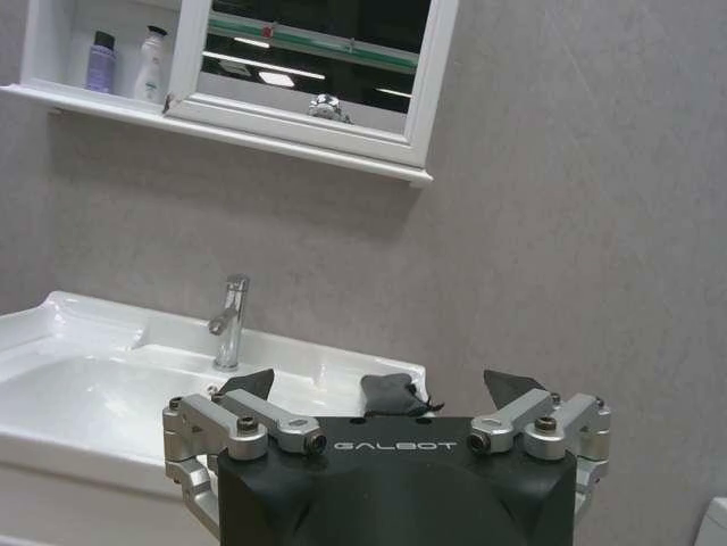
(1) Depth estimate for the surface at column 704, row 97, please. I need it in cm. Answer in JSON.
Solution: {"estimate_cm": 83.0}
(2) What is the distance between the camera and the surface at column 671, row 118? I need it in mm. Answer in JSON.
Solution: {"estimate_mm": 832}
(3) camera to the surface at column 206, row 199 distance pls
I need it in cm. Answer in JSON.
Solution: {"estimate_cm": 88.5}
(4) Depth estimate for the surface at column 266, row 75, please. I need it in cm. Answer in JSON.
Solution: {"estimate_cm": 82.2}
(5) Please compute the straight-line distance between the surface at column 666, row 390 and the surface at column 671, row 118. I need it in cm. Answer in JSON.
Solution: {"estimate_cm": 54.4}
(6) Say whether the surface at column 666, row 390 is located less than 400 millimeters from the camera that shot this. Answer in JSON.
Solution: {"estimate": false}
